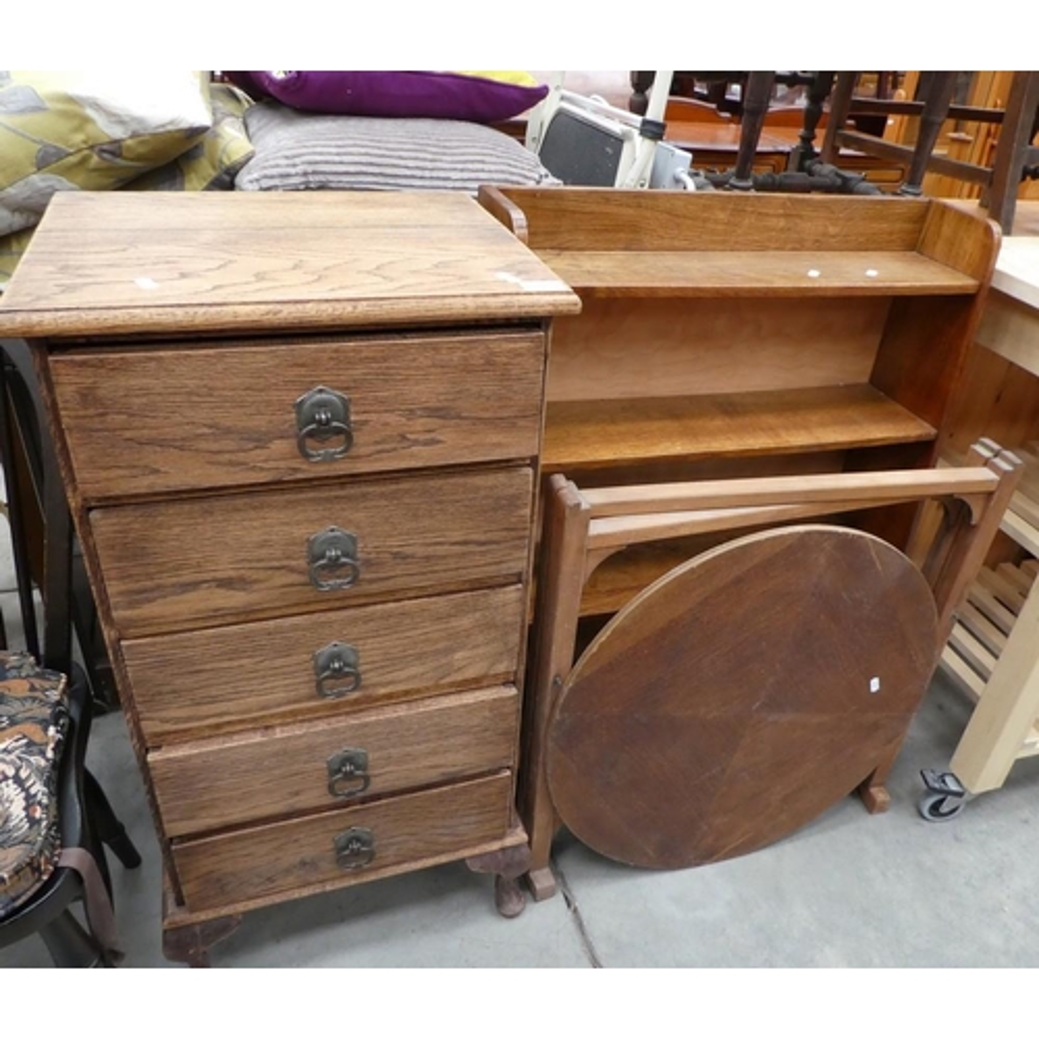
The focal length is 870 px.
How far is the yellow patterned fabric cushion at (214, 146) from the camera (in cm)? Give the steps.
Endpoints: (230, 84), (142, 190)
Physical span ≈ 22.4 cm
Span in the image = √((230 − 142)² + (190 − 84)²) = 138 px
Distance from the camera = focal length × physical span ÷ span in the image = 870 × 22.4 ÷ 138 = 141.2 cm
